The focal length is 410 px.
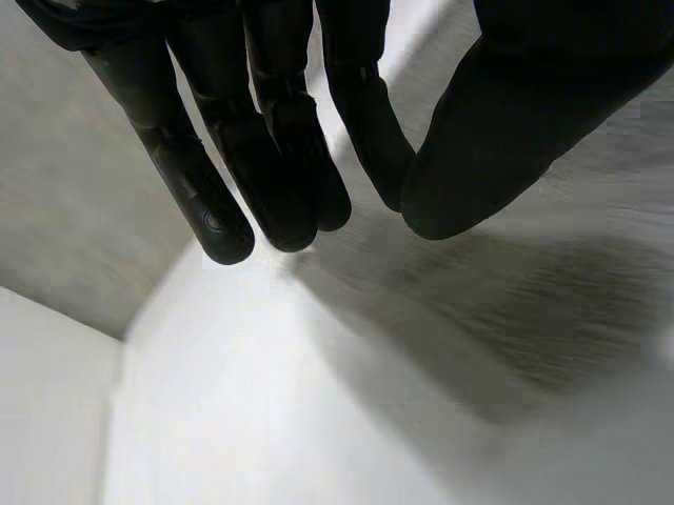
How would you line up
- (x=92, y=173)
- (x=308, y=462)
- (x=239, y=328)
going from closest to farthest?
(x=308, y=462), (x=239, y=328), (x=92, y=173)

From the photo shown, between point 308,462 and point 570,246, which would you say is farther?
point 308,462

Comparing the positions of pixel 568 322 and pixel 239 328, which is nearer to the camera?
pixel 568 322

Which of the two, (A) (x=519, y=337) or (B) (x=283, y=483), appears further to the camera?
(B) (x=283, y=483)

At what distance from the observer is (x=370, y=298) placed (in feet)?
0.785

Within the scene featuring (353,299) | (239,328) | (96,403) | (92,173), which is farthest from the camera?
(92,173)

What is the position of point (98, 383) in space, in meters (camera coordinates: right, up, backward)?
(-0.291, -0.155, -0.498)

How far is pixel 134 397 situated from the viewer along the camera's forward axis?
0.436 metres

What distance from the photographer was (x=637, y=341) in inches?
5.14

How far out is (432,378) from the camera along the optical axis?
178 mm

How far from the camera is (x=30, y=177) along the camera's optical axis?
0.538 m

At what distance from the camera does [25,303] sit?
55.1 cm

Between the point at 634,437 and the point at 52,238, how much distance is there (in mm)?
663

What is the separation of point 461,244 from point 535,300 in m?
0.054

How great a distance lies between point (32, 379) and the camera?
44.2 centimetres

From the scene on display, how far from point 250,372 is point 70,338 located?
0.394 metres

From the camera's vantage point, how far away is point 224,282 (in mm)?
432

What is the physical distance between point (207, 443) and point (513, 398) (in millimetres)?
211

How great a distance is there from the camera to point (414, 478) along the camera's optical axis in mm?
157

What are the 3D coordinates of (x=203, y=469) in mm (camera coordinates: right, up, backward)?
(-86, -137, -262)

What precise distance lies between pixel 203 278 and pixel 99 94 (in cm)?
29.3

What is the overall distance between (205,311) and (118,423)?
0.494 ft

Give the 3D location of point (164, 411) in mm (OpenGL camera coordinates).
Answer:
(-150, -135, -356)
